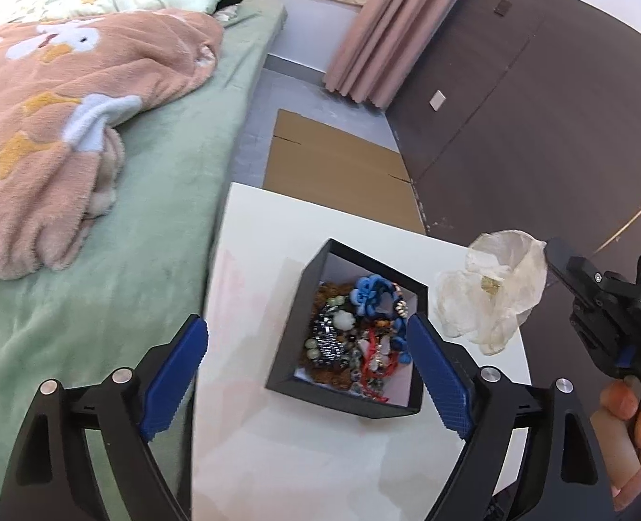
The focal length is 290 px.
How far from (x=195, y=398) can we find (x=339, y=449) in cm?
12.1

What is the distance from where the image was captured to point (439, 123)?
3.788 feet

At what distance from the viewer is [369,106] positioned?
1.64 metres

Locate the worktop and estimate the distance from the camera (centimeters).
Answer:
(306, 470), 18.1 centimeters

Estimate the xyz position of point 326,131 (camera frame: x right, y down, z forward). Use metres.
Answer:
(0.033, -0.603, 1.263)

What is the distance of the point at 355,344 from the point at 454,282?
0.313 feet

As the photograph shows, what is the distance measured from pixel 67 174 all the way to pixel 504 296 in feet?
1.15

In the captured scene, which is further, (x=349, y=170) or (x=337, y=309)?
(x=349, y=170)

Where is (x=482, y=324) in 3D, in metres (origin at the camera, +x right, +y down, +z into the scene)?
(0.115, 0.047, 0.180)

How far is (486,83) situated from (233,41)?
3.241 feet

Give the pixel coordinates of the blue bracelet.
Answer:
[374, 292]

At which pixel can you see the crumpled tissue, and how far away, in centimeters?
(491,284), 17.8 centimeters

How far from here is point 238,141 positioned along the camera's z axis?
386mm

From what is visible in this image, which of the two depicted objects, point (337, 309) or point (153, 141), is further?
point (153, 141)

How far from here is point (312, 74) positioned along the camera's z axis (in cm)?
146.0

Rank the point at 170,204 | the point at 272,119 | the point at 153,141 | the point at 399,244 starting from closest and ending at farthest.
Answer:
1. the point at 170,204
2. the point at 153,141
3. the point at 399,244
4. the point at 272,119

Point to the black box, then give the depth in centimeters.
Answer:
(293, 357), 17.6 centimeters

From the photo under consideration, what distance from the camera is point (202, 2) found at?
1.423ft

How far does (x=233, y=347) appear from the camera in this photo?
0.21 m

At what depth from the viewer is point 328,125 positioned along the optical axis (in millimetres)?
1305

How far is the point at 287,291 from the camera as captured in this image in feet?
0.84
